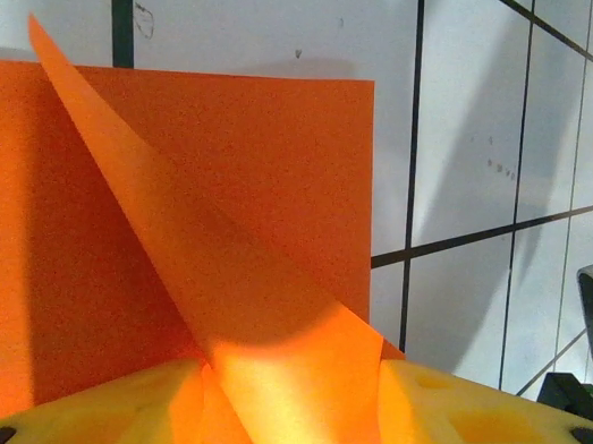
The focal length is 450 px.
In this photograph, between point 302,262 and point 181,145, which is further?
point 302,262

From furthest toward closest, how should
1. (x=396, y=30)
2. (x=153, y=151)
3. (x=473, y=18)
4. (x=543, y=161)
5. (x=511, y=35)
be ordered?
(x=543, y=161) > (x=511, y=35) > (x=473, y=18) > (x=396, y=30) > (x=153, y=151)

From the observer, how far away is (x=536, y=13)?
216mm

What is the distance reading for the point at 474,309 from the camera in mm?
202

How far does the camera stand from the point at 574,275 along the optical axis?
322 mm

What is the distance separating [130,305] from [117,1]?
0.180 ft

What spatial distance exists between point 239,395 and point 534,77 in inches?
8.42

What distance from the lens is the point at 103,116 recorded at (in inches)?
2.78

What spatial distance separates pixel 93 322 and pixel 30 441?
0.023 meters

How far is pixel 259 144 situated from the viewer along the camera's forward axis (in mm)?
100

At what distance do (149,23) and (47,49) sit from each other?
2.0 centimetres

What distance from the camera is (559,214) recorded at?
11.02 inches

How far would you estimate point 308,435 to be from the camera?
0.304 feet

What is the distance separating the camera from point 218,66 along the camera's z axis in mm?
92

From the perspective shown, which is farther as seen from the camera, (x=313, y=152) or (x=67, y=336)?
(x=313, y=152)

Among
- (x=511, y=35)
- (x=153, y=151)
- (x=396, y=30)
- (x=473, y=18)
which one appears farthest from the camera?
(x=511, y=35)

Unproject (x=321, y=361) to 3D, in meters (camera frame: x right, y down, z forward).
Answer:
(0.005, 0.028, 0.089)

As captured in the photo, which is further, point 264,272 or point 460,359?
point 460,359

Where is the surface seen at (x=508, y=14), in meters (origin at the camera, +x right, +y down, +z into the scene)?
(0.091, -0.089, 0.193)

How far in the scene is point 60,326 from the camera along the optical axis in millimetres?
76

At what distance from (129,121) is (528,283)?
240mm

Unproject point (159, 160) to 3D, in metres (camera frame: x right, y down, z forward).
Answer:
(-0.023, -0.010, 0.073)

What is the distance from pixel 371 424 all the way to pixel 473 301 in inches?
4.79
